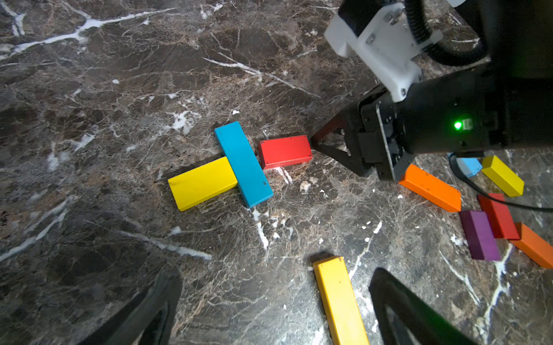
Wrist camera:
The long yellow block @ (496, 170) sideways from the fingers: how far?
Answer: Right 35.3 cm.
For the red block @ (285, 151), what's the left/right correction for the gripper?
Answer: Right 1.6 cm.
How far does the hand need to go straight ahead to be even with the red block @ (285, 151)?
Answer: 14.6 cm.
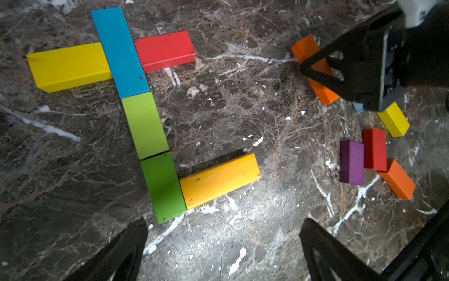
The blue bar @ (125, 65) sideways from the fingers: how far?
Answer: Left 9.7 cm.
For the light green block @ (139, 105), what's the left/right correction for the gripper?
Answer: Left 8.2 cm.
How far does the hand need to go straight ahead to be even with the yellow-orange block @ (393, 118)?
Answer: 18.6 cm.
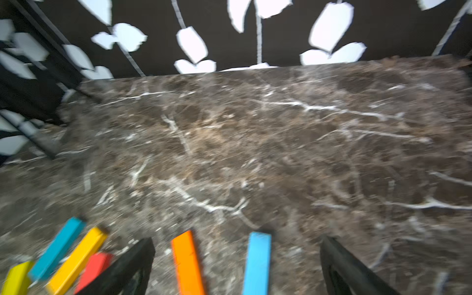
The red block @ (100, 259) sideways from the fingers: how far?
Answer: Left 21.6 cm.
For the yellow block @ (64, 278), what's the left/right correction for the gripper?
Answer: Left 27.2 cm.
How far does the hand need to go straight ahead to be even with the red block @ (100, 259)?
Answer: 10.1 cm.
